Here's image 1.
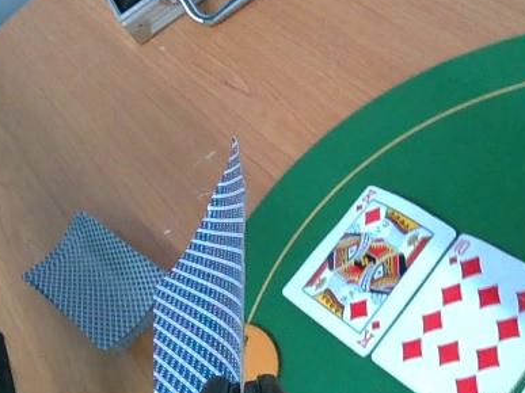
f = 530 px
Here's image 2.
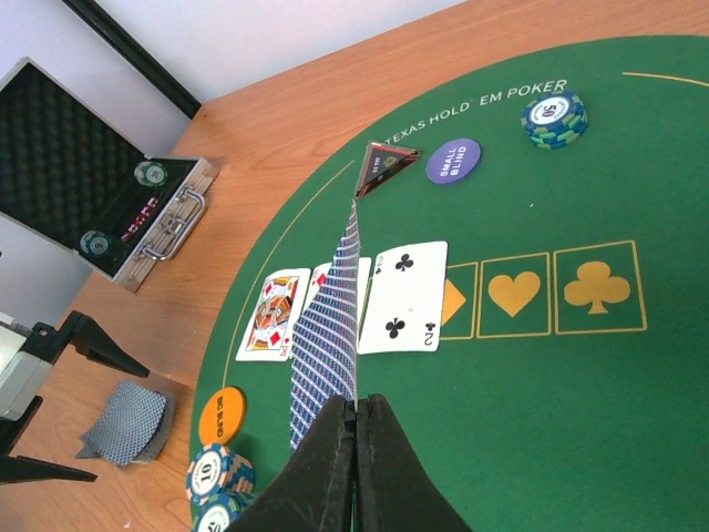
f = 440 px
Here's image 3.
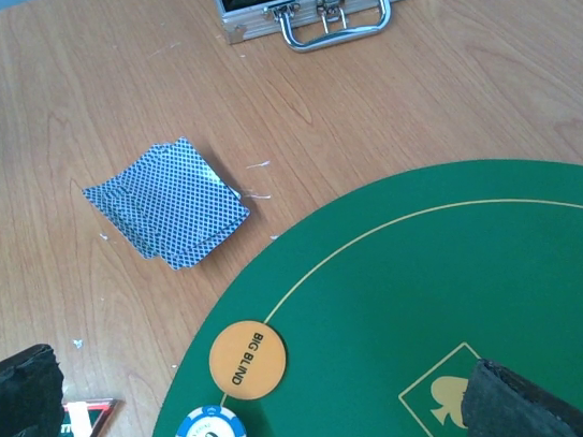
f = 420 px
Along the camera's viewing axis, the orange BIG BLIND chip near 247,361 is 0.265 m out.
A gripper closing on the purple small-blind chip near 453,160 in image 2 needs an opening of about 0.047 m.
